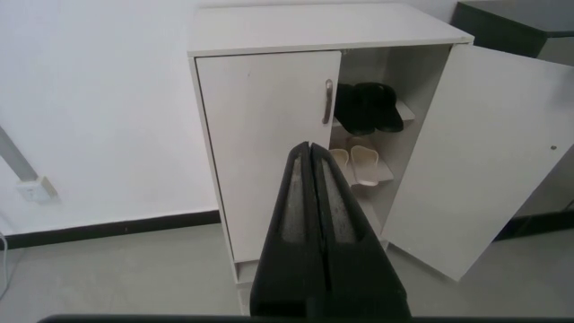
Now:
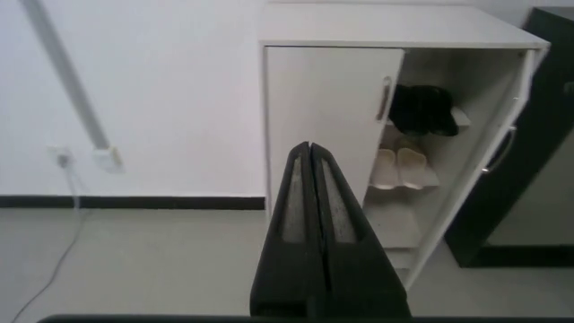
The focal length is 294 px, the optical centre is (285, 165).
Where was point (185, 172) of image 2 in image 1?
[131, 195]
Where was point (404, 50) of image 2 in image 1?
[342, 52]
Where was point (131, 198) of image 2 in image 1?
[72, 230]
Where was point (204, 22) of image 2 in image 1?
[131, 33]
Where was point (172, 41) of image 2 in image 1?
[96, 55]
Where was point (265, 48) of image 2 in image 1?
[194, 59]
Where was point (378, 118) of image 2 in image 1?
[325, 122]
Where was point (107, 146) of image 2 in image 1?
[35, 177]
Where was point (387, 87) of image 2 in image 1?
[330, 90]
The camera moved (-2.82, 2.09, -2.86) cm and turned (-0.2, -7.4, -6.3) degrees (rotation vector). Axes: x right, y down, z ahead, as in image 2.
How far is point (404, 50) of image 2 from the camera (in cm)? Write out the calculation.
Match in image 1: (342, 52)
Lens distortion: small
Without the rotation = (342, 52) rotated by (0.2, 7.4, 6.3) degrees = (395, 56)
Disparity in x = 395 − 404 = -9 px, too small to triangulate
Estimated depth ≈ 51.9 cm
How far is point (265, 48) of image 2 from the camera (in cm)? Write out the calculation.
Match in image 1: (194, 59)
Lens distortion: small
Without the rotation = (194, 59) rotated by (0.2, 7.4, 6.3) degrees = (246, 54)
Disparity in x = 246 − 265 = -19 px
Pixels from centre = 246 − 285 = -39 px
Depth = (focal length × move right − pixels from centre × move ahead) / disparity = (294 × (-2.82) − (-39) × (-2.86)) / (-19) = (-829.08 − 111.54) / (-19) = -940.62 / (-19) = 49.5 cm
